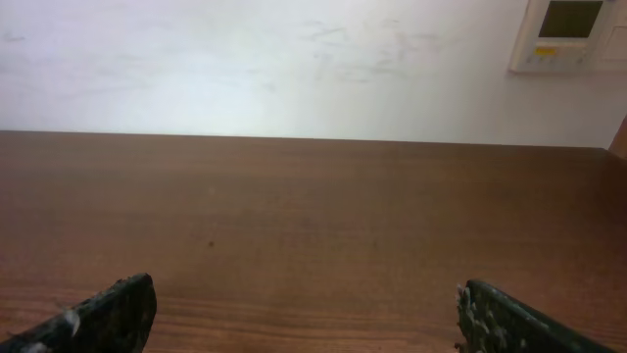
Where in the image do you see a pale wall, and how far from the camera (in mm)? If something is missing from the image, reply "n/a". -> (293, 68), 564 mm
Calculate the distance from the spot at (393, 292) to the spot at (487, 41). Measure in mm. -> Roughly 464 mm.
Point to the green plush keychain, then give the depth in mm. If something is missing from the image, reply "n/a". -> n/a
